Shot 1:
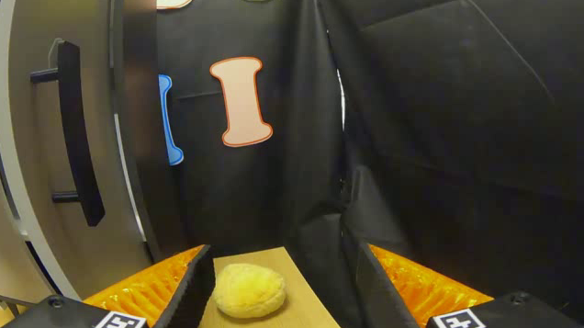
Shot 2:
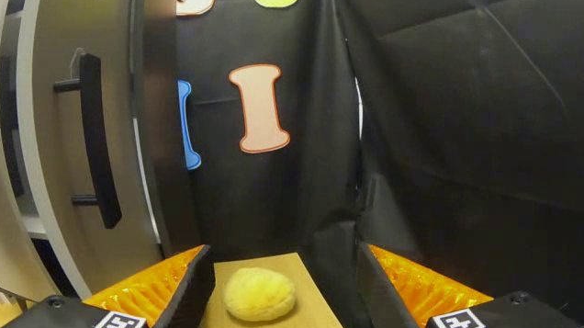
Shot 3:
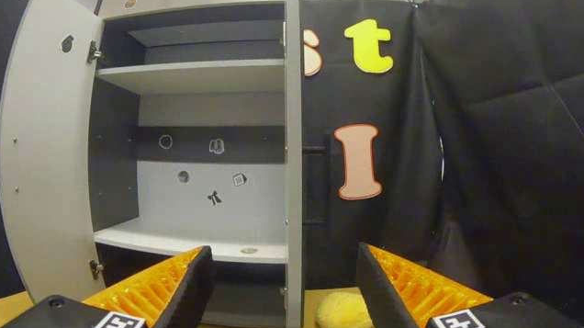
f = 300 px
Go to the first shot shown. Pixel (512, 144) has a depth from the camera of 0.37 metres.
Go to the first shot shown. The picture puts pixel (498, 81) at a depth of 0.36 metres.
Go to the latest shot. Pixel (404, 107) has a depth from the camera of 1.02 metres.
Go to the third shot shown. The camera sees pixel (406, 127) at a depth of 1.01 metres.
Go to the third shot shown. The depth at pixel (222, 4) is 0.50 metres.
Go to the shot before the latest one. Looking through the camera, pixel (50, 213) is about 0.13 metres away.
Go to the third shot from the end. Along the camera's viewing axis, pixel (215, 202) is 0.91 metres out.
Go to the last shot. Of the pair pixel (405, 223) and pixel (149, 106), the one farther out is pixel (405, 223).
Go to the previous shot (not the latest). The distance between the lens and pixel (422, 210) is 0.67 metres.
